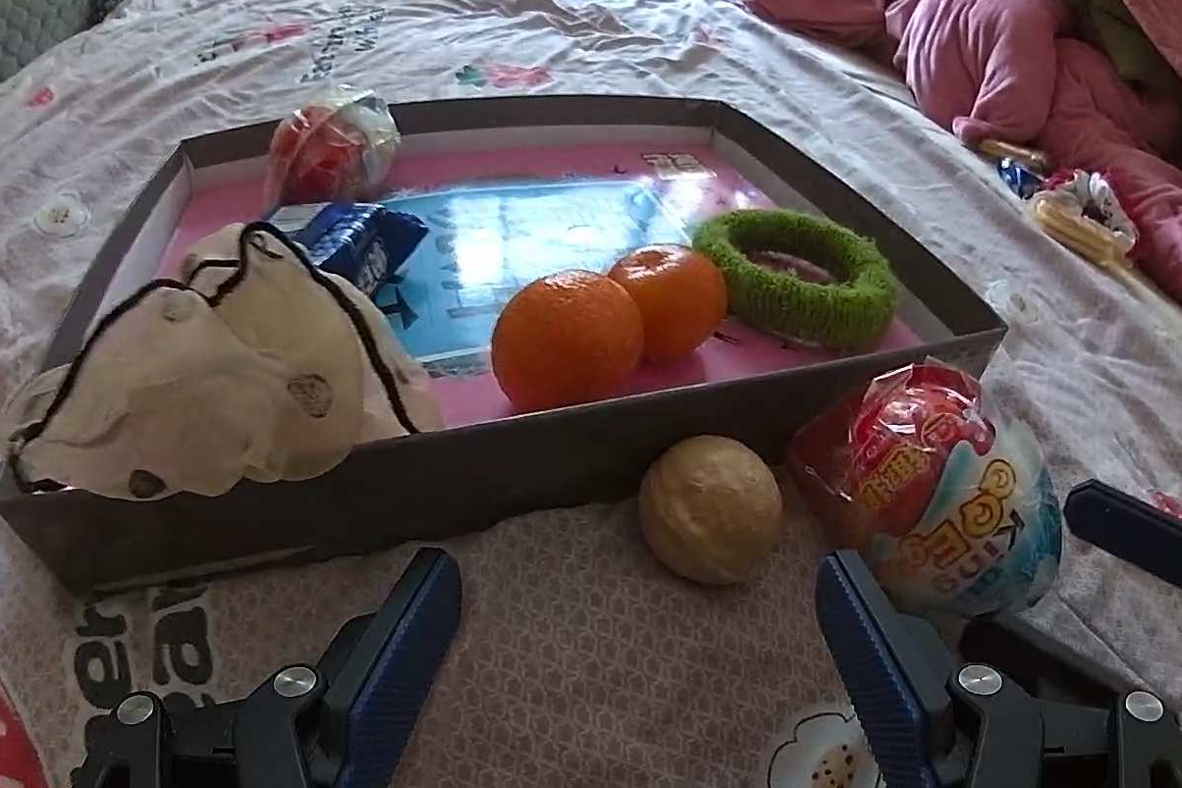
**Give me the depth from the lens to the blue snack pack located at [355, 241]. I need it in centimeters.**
Approximately 16.9cm.

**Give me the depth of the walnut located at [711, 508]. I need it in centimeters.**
Approximately 12.6cm.

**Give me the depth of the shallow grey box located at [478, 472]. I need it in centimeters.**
Approximately 12.5cm.

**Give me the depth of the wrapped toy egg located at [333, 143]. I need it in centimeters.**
Approximately 19.8cm.

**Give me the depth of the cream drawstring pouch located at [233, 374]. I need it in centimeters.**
Approximately 8.0cm.

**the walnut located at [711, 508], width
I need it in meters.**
Approximately 0.033m.

